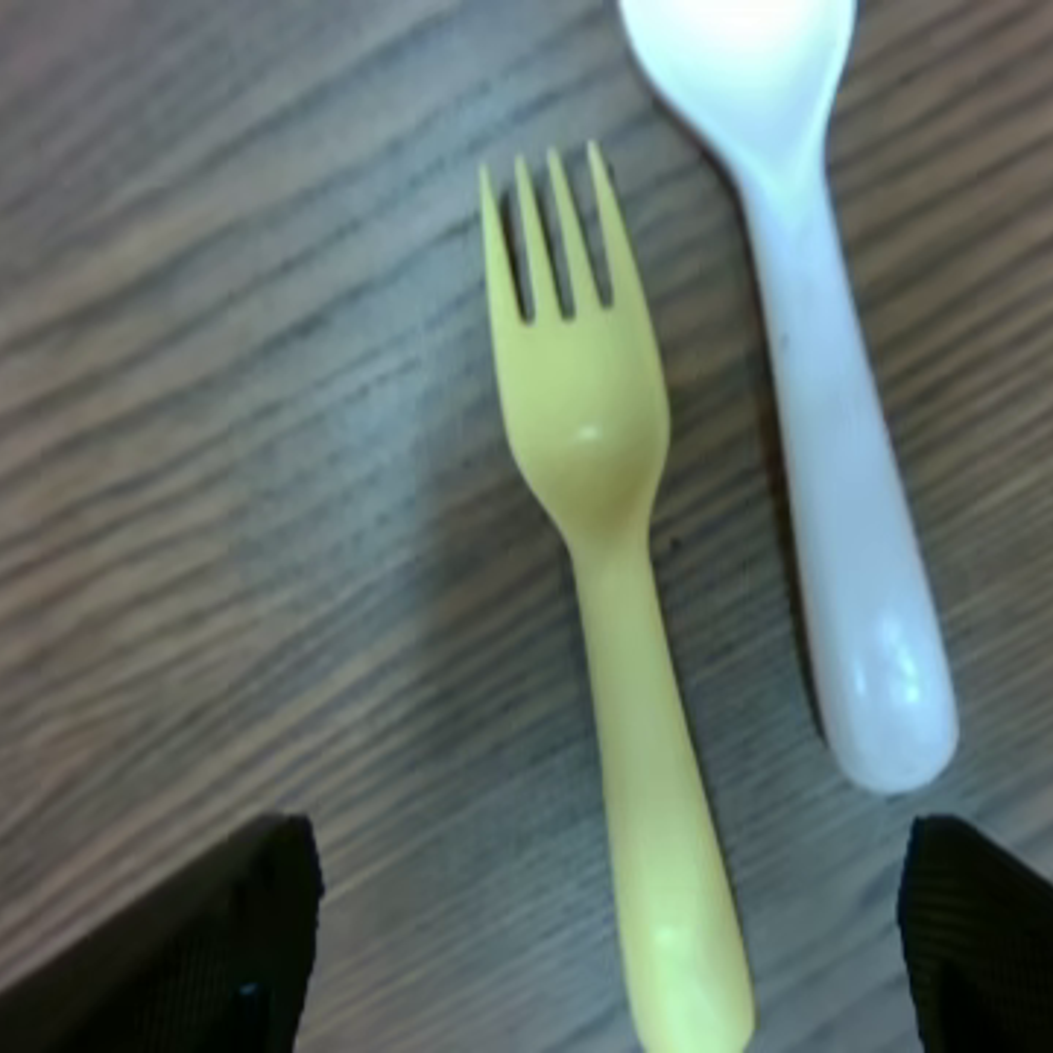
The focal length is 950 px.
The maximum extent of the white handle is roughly 10 centimeters.
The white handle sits 15 centimeters from the camera.
